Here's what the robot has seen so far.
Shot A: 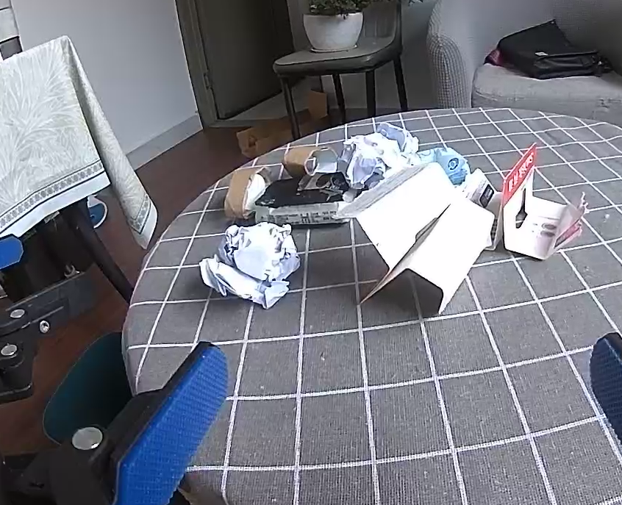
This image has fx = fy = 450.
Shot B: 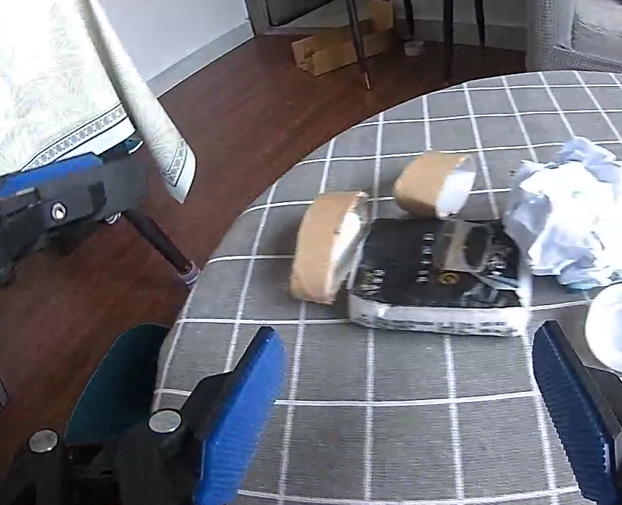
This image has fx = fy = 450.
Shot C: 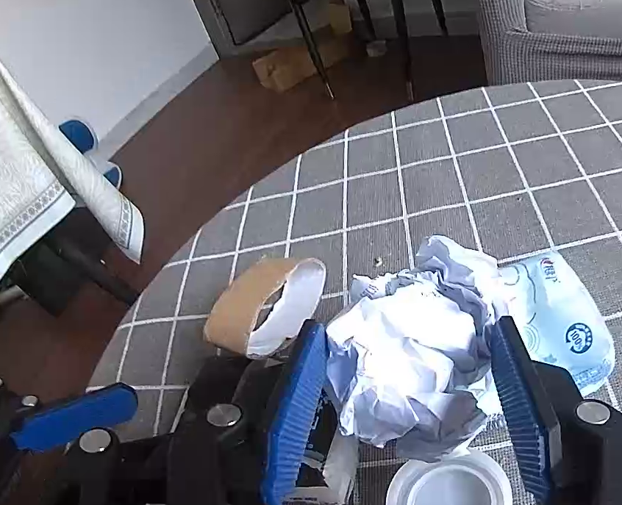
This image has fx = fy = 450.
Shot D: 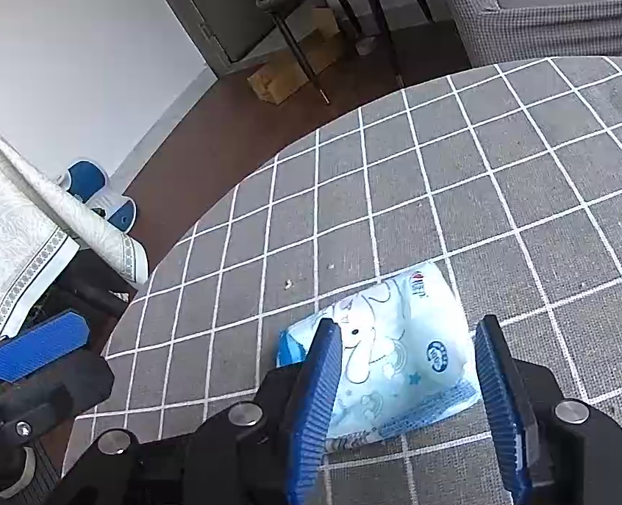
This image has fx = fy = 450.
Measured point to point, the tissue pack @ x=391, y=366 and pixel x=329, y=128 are 194 mm apart.
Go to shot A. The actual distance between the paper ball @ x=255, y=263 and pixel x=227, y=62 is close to 2604 mm.
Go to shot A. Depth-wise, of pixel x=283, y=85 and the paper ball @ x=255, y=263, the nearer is the paper ball @ x=255, y=263.
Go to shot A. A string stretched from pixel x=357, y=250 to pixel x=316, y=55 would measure 1397 mm.
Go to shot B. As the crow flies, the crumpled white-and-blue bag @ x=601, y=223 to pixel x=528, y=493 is 105 mm.
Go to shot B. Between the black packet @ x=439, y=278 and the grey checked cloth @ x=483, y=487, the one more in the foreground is the grey checked cloth.
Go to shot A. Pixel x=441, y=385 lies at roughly 196 mm from the camera.
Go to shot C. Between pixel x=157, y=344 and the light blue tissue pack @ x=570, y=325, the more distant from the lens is pixel x=157, y=344.
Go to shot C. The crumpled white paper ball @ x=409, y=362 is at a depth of 114 mm.
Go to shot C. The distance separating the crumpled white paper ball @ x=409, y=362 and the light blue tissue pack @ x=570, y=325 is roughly 64 mm.
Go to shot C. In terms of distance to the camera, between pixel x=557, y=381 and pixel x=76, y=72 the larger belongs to pixel x=76, y=72.
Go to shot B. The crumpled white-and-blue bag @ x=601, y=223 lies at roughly 146 mm from the camera.
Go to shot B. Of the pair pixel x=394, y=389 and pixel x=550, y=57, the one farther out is pixel x=550, y=57.
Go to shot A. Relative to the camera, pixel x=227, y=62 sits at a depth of 2548 mm.
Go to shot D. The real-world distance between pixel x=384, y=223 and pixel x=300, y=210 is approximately 60 mm.
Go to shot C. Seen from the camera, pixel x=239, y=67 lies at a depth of 2027 mm.
